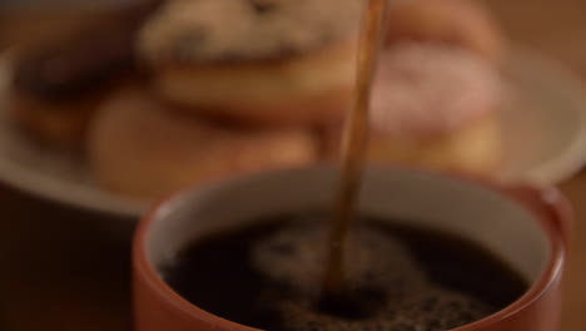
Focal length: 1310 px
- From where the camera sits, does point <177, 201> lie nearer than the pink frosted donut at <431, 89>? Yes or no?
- Yes
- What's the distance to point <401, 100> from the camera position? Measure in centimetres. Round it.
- Roughly 49 centimetres
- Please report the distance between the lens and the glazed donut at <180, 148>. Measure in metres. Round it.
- Roughly 0.47 metres
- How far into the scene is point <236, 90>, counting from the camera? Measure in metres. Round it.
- Roughly 0.47 metres
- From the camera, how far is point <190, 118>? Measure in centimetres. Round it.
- Roughly 48 centimetres
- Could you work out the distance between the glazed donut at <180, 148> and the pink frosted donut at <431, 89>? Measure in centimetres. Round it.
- Roughly 10 centimetres
